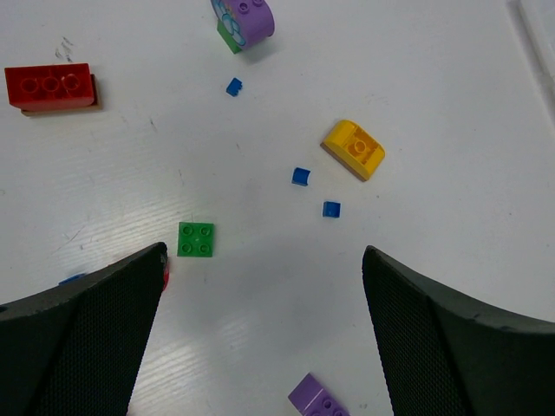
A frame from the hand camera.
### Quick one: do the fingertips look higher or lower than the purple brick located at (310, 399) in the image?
In the image, the fingertips appear higher than the purple brick located at (310, 399).

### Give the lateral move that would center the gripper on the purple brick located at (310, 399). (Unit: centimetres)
Roughly 3.9 centimetres to the right for the purple brick located at (310, 399).

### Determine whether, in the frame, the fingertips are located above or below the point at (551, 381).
The fingertips appear above the point at (551, 381) in the frame.

